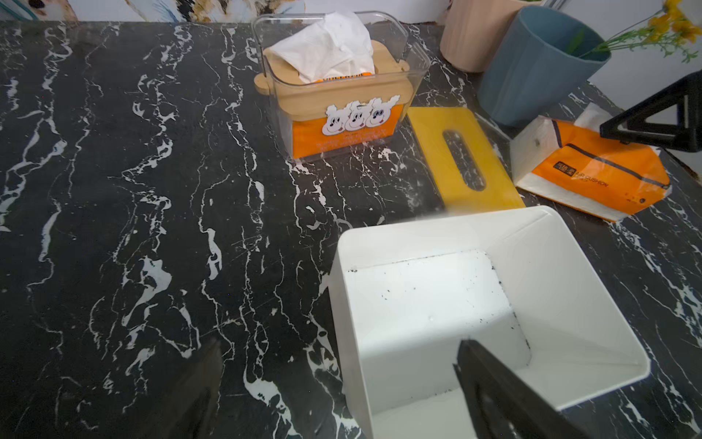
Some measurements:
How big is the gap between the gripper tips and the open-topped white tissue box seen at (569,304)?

The Euclidean distance from the gripper fingertips to the open-topped white tissue box seen at (569,304) is 23.5cm.

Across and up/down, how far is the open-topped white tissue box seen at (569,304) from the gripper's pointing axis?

In the gripper's frame, pointing the fingers straight at the open-topped white tissue box seen at (569,304) calls for a shift of 20.0cm to the right and 7.6cm down.

